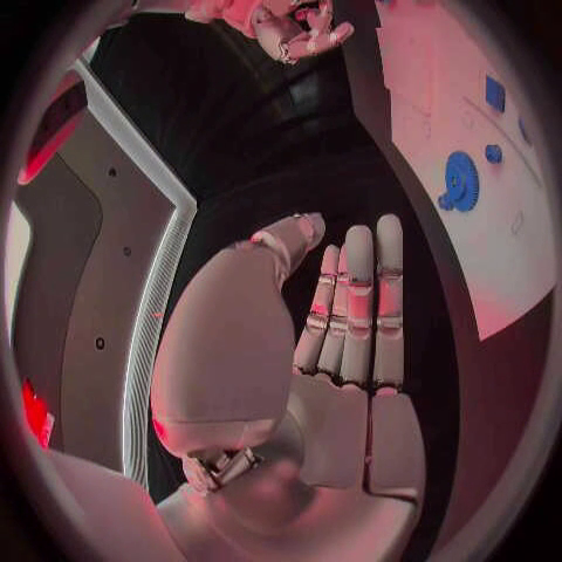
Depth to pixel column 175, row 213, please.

It's about 142.3 centimetres away.

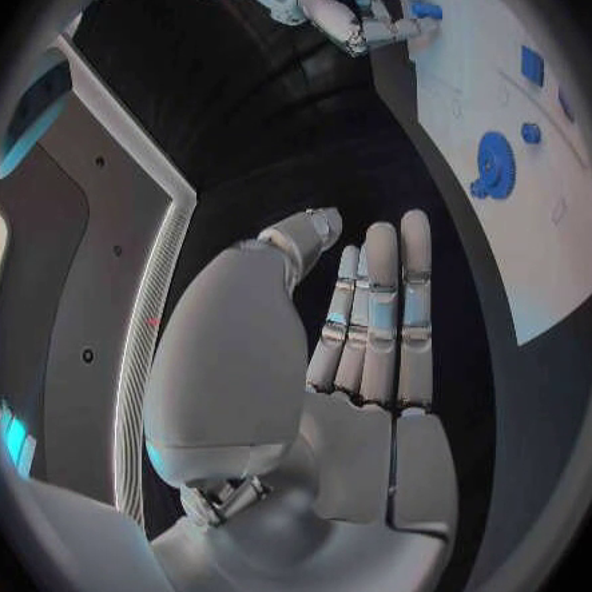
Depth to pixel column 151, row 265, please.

It's about 123.6 centimetres away.

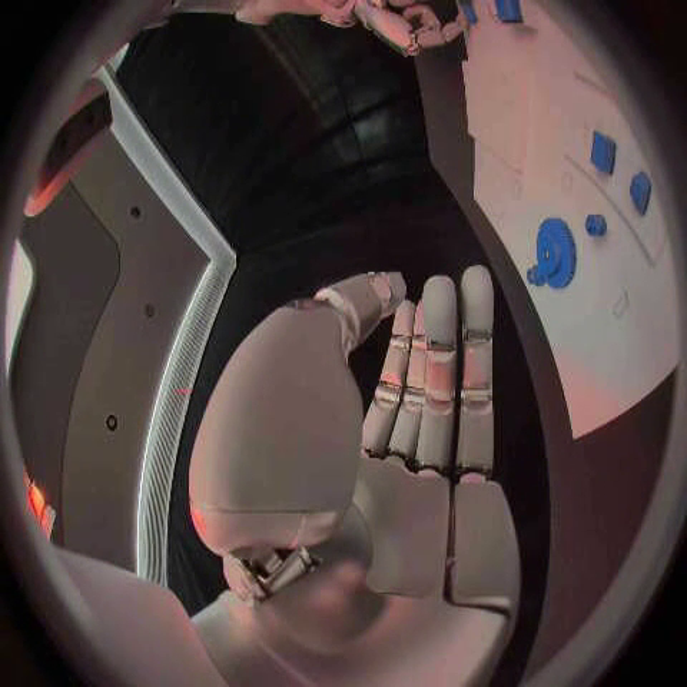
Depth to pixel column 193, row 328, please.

It's about 125.7 centimetres away.

